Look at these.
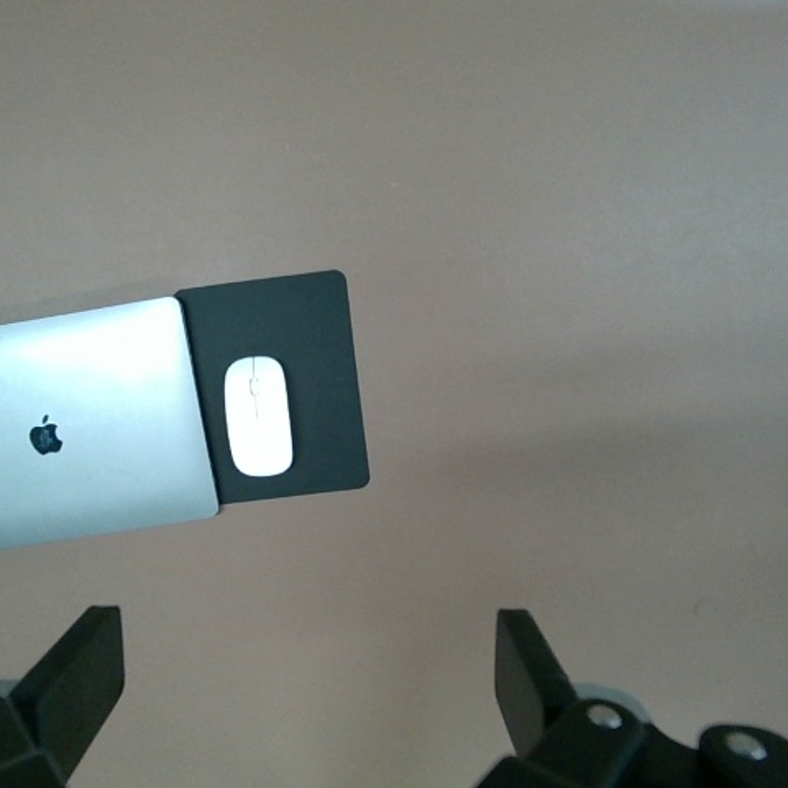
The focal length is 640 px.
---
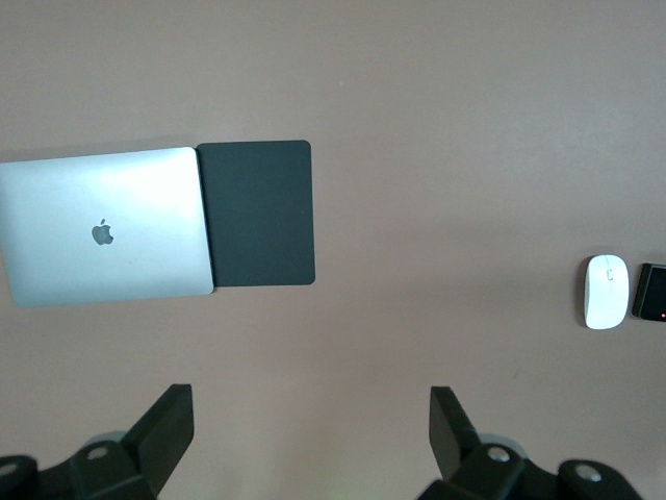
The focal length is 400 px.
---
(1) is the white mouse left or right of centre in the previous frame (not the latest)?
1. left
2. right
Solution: 1
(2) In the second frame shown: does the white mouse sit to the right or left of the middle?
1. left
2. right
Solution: 2
